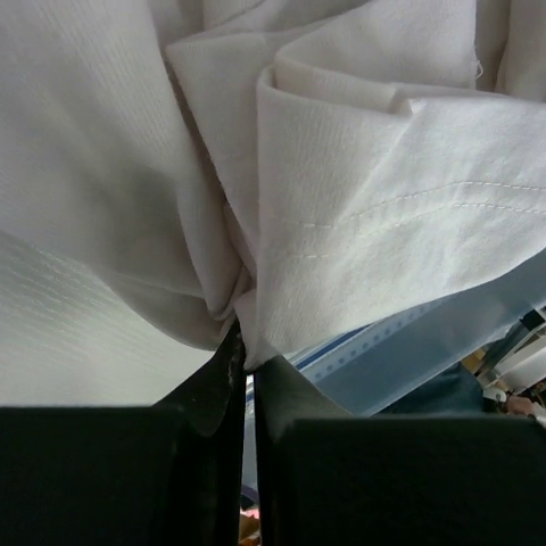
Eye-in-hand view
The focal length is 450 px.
lateral correction for the white cloth at pixel column 64, row 135:
left
fingers to the white cloth at pixel column 64, row 135 forward along the tool axis:
0.7 cm
